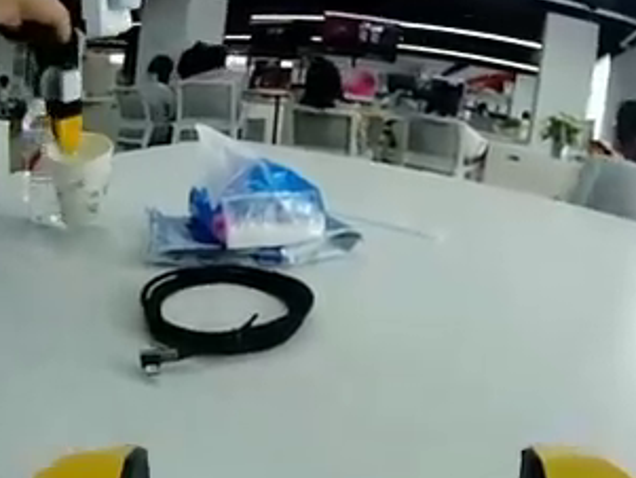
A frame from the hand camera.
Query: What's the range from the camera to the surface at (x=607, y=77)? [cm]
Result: 526.0
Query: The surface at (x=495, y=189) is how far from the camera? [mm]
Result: 1044
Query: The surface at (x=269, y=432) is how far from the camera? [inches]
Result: 8.5
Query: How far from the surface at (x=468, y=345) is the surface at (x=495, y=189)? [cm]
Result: 82.0
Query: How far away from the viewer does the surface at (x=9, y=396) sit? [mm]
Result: 199
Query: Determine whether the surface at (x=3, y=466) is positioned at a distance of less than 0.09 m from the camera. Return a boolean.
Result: false
